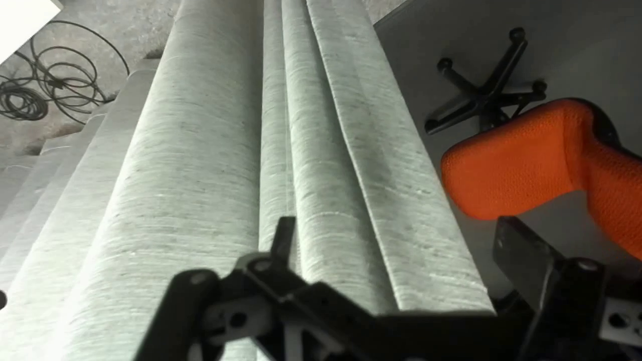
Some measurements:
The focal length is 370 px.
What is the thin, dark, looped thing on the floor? It is a coiled cable.
How far is point 589,119 located from point 622,175 (centimetres)? 20.9
If you stretched a string from point 101,259 straight to the orange chair located at 512,165, how long would it be (centimetres)? 139.9
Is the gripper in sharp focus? No, the gripper at the bottom edge looks blurry.
Checking: how far is the orange chair located at 512,165 from my camera right now (centimetres)? 138.7
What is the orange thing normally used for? Sitting on
